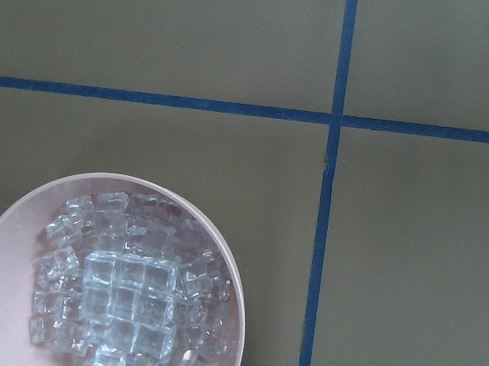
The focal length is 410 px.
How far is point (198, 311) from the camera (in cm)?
32.2
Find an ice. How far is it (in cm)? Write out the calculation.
Position in the image: (153, 341)
Endpoints: (135, 341), (174, 343)
Span in the image = √((174 − 135)² + (343 − 341)²) = 39 px
Physical span ≈ 3.0 cm
Distance = focal length × physical span / span in the image = 410 × 3.0 / 39 = 31.5 cm
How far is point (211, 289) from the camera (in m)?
0.320
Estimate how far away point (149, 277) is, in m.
0.317
